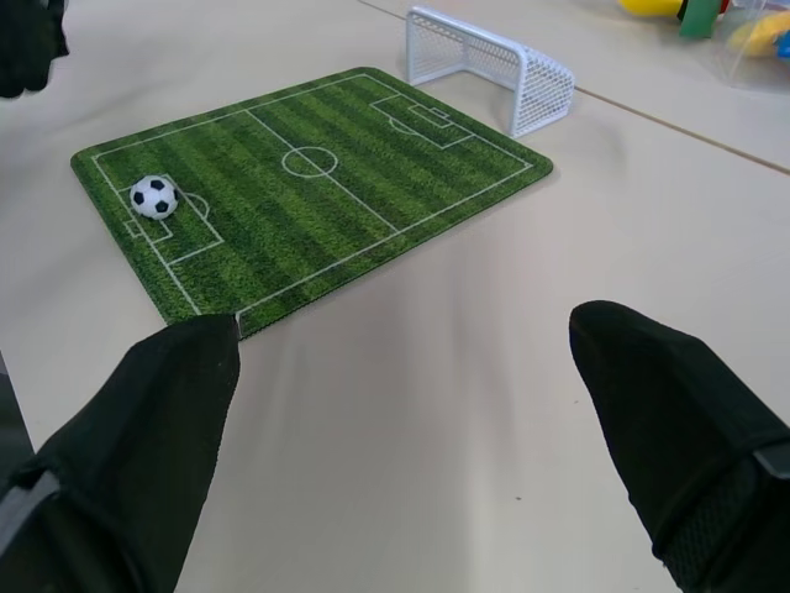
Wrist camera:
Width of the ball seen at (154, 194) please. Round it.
2 centimeters
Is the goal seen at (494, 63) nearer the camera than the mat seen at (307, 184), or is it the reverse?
The mat
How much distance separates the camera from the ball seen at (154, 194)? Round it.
25 centimeters
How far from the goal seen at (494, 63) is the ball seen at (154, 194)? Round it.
28 centimeters
